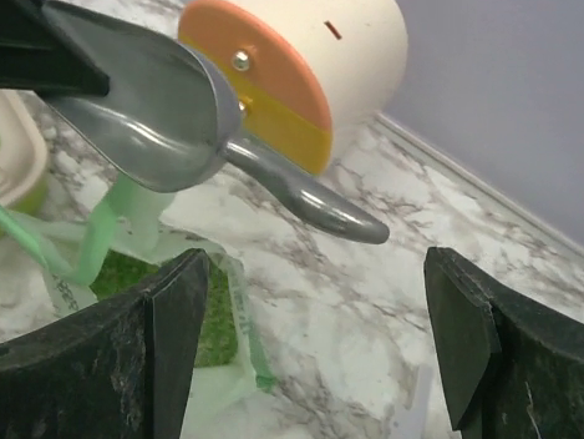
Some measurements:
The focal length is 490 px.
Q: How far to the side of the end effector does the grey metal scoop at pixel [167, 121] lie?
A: left: 9.1 centimetres
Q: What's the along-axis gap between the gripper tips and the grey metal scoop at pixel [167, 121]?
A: 13.3 centimetres
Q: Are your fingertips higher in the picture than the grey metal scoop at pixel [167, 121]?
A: no
